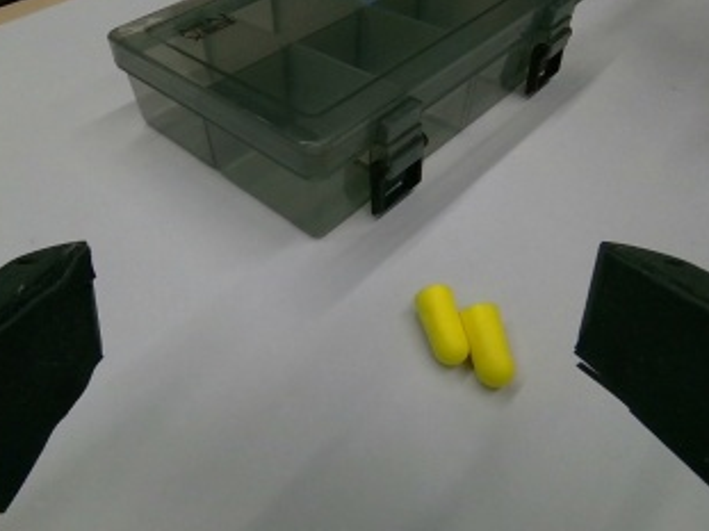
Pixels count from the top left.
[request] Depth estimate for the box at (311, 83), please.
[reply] approximately 18.6 centimetres
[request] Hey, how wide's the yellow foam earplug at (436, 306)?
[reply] approximately 1.1 centimetres
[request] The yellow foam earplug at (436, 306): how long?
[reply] approximately 2.6 centimetres
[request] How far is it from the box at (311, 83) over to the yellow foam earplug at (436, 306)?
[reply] approximately 9.5 centimetres
